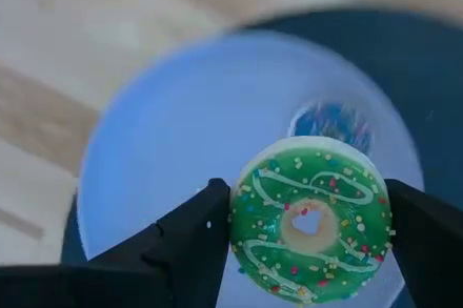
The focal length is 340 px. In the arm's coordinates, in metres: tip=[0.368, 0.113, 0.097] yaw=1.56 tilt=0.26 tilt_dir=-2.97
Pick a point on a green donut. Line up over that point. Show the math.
Green donut: at (309, 218)
Where the gripper would land: (306, 190)
Offset right in the picture ≈ 0.000 m
Offset up in the picture ≈ -0.001 m
Picture right, in the arm's axes = (cos(yaw), sin(yaw)) = (cos(1.56), sin(1.56)) = (0.011, 1.000)
Picture up, in the arm's axes = (-sin(yaw), cos(yaw)) = (-1.000, 0.011)
Move = offset right * picture right + offset up * picture up = 0.000 * (0.011, 1.000) + (-0.001) * (-1.000, 0.011) = (0.001, 0.000) m
Target = tip + move = (0.368, 0.113) + (0.001, 0.000) = (0.369, 0.113) m
Distance to move = sqrt(0.001^2 + 0.000^2) = 0.001 m
Lined up before the move (within 0.02 m)? 0.001 < 0.02, so yes
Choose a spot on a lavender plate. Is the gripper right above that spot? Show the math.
Lavender plate: at (169, 142)
Where the gripper would land: (306, 190)
Offset right in the picture ≈ -0.078 m
Offset up in the picture ≈ 0.002 m
Picture right, in the arm's axes = (cos(yaw), sin(yaw)) = (cos(1.56), sin(1.56)) = (0.011, 1.000)
Picture up, in the arm's axes = (-sin(yaw), cos(yaw)) = (-1.000, 0.011)
Move = offset right * picture right + offset up * picture up = -0.078 * (0.011, 1.000) + 0.002 * (-1.000, 0.011) = (-0.003, -0.078) m
Target = tip + move = (0.368, 0.113) + (-0.003, -0.078) = (0.365, 0.035) m
Distance to move = sqrt((-0.003)^2 + (-0.078)^2) = 0.078 m
Lined up (within 0.02 m)? 0.078 >= 0.02, so no
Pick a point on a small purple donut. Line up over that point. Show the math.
Small purple donut: at (334, 123)
Where the gripper would land: (306, 190)
Offset right in the picture ≈ 0.019 m
Offset up in the picture ≈ 0.015 m
Picture right, in the arm's axes = (cos(yaw), sin(yaw)) = (cos(1.56), sin(1.56)) = (0.011, 1.000)
Picture up, in the arm's axes = (-sin(yaw), cos(yaw)) = (-1.000, 0.011)
Move = offset right * picture right + offset up * picture up = 0.019 * (0.011, 1.000) + 0.015 * (-1.000, 0.011) = (-0.015, 0.019) m
Target = tip + move = (0.368, 0.113) + (-0.015, 0.019) = (0.353, 0.132) m
Distance to move = sqrt((-0.015)^2 + 0.019^2) = 0.024 m
Lined up before the move (within 0.02 m)? 0.024 >= 0.02, so no
